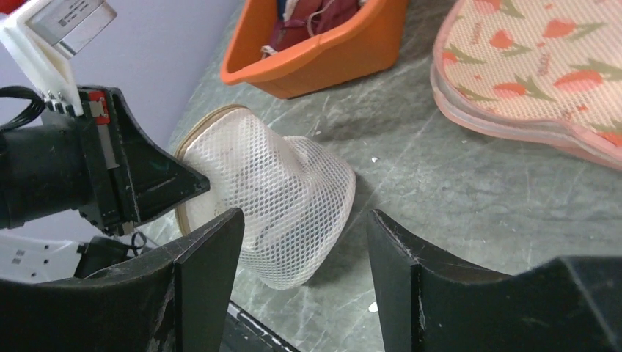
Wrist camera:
### Estimate how far from the lens point (205, 68) is. I need it in cm. Digits only.
84.1

### which is nearer, point (438, 198) or point (543, 149)
point (543, 149)

### I'm checking: point (583, 288) further than 2 cm from the camera? Write 1 for yes and 0 for no.
1

### From this vantage point, how far off is point (286, 89)? I need it in cm. Digits only.
48.8

### Depth of point (146, 295) from the viewer? I need it in cm. Digits only.
6.6

### Measure how far point (438, 198) and point (543, 149) are from each other. I need it in cm. Digits only.
9.4

### I'm wondering how far point (583, 288) is from point (205, 68). I need it in cm. Digits only.
91.8

